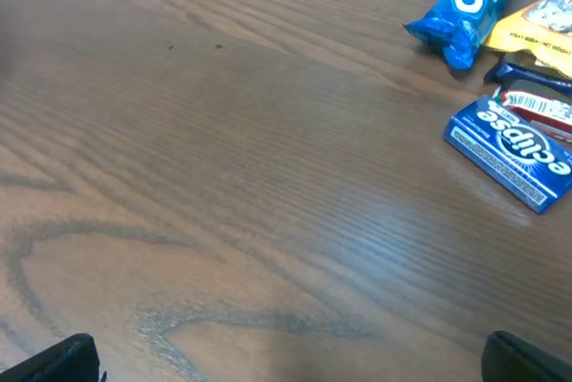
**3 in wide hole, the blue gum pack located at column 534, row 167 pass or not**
yes

